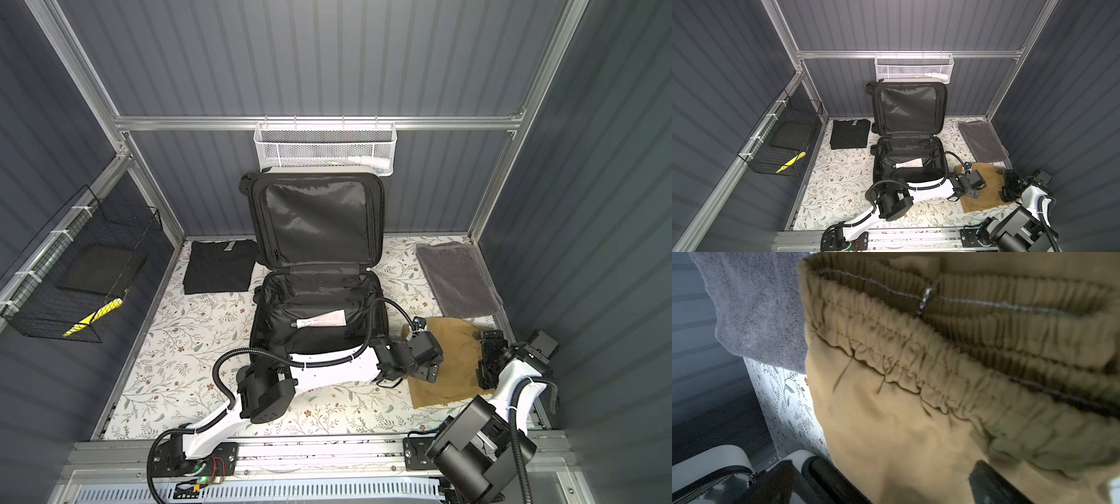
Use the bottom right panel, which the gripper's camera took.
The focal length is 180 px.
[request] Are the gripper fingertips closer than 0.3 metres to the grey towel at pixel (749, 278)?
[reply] Yes.
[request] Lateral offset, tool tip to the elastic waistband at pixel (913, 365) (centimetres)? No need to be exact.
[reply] Right 2 centimetres.
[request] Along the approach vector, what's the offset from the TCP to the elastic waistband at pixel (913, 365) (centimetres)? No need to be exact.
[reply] About 3 centimetres.
